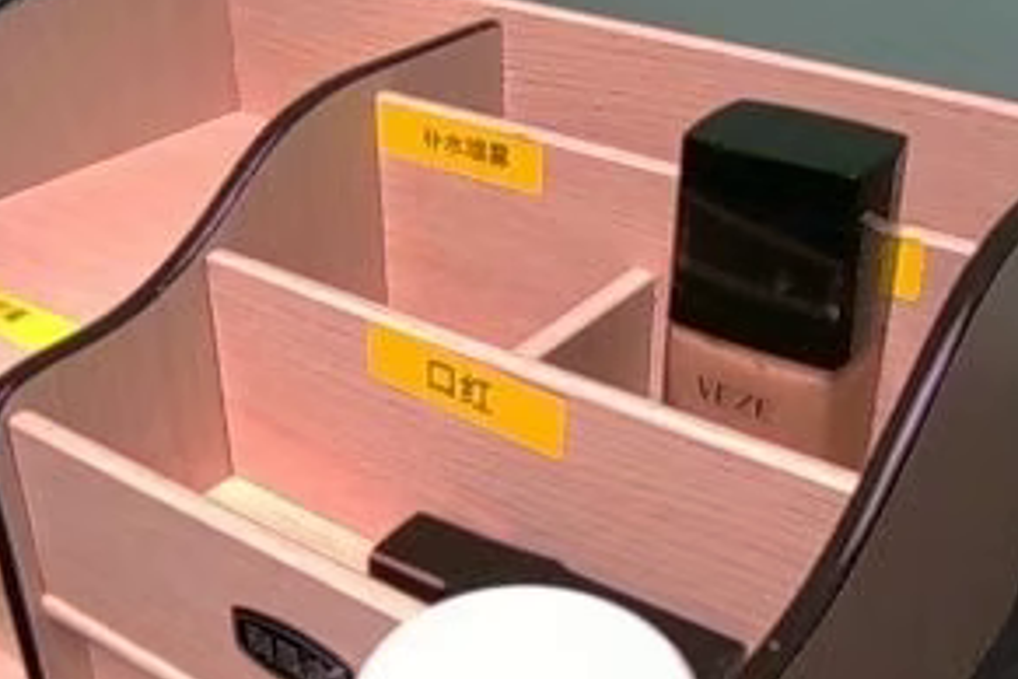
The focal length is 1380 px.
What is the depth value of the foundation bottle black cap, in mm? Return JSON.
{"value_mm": 257}
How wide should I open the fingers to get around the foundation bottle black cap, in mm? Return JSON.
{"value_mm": 37}
